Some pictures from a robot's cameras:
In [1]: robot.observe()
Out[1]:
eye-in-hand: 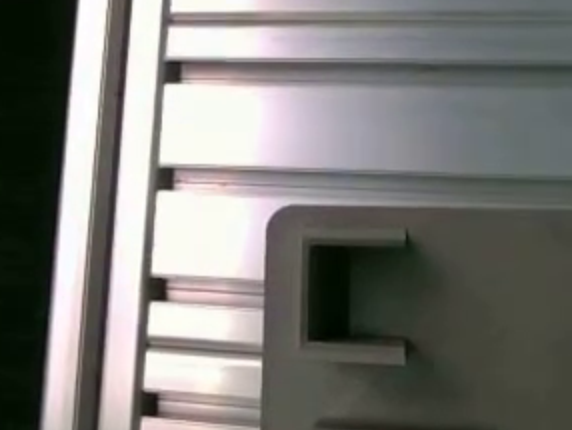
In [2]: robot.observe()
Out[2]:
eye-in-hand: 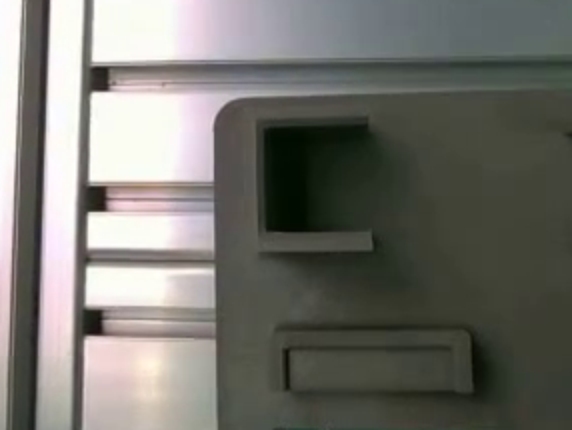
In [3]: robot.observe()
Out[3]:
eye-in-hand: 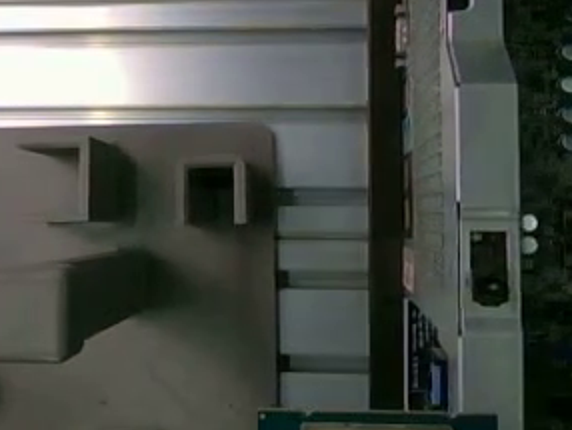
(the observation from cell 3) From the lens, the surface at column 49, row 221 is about 373 millimetres away.
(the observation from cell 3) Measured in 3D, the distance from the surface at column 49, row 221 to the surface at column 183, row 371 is 95 millimetres.
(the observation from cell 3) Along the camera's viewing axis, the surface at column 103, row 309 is 297 millimetres out.
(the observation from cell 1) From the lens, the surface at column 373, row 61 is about 272 millimetres away.
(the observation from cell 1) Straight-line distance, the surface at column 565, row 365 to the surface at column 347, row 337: 75 millimetres.
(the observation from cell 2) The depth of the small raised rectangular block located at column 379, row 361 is 249 millimetres.
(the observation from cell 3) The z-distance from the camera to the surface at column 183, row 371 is 380 millimetres.
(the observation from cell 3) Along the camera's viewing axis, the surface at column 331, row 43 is 376 millimetres out.
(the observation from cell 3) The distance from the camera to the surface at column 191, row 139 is 377 millimetres.
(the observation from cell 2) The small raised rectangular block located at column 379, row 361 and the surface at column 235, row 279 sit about 51 millimetres from each other.
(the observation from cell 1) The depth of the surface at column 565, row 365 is 272 millimetres.
